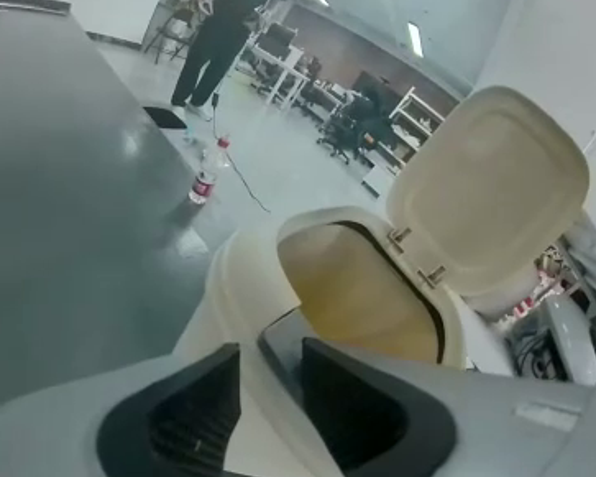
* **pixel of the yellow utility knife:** not in frame
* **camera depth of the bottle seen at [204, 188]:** 2.3 ft
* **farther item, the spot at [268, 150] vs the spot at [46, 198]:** the spot at [268, 150]
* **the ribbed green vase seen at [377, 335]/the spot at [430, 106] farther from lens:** not visible
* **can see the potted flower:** no
